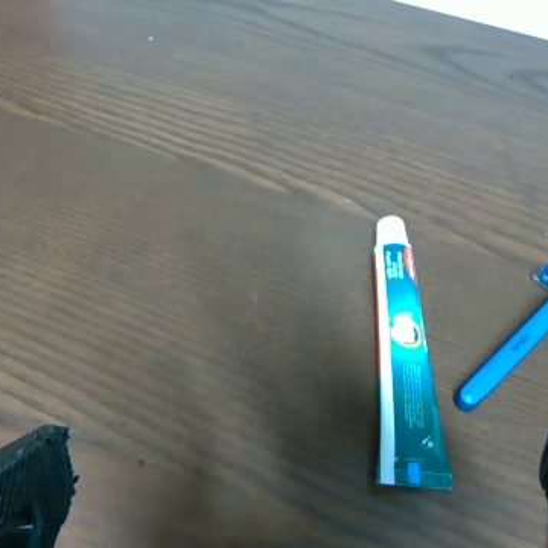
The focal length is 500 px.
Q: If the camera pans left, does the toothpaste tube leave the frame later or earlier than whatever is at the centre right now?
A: Earlier.
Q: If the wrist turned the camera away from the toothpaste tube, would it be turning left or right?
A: Left.
